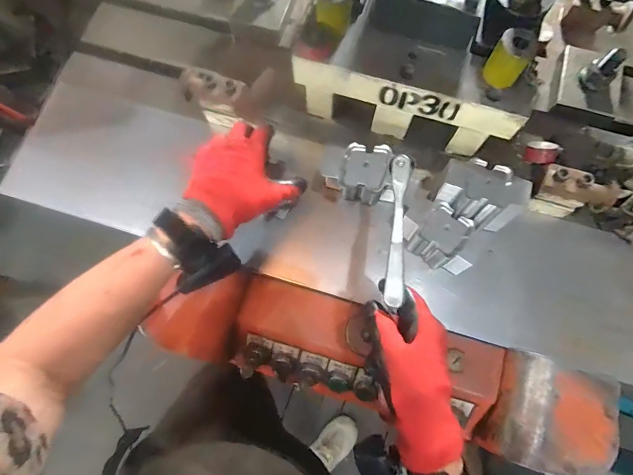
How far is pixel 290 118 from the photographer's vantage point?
0.559 meters

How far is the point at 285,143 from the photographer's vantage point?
22.46 inches

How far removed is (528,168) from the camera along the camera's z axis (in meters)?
0.530

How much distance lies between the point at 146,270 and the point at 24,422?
14.5 centimetres

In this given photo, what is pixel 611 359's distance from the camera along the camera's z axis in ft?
1.569

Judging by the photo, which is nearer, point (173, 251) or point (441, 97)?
point (173, 251)

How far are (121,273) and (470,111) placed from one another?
42.6 centimetres

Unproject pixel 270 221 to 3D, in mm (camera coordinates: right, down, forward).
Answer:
(-67, -23, 543)

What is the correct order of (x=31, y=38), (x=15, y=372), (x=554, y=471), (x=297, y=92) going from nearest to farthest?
(x=15, y=372), (x=554, y=471), (x=297, y=92), (x=31, y=38)

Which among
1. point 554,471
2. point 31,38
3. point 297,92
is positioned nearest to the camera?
point 554,471

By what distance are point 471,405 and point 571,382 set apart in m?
0.121

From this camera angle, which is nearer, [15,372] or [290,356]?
[15,372]

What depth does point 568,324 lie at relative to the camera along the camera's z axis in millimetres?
485

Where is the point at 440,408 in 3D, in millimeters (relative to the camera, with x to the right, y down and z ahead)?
(102, 141, 310)

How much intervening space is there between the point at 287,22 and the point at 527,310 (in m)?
0.534

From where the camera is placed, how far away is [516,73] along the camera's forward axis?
1.415ft

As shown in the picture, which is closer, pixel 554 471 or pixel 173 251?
pixel 173 251

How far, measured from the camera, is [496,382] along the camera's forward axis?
488 millimetres

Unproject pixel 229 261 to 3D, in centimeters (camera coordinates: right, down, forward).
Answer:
(-9.7, 2.7, 41.7)

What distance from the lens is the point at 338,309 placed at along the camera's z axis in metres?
0.503

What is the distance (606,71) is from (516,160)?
149 mm

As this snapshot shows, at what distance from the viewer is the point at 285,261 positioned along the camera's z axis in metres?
0.531

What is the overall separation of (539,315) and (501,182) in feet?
0.600
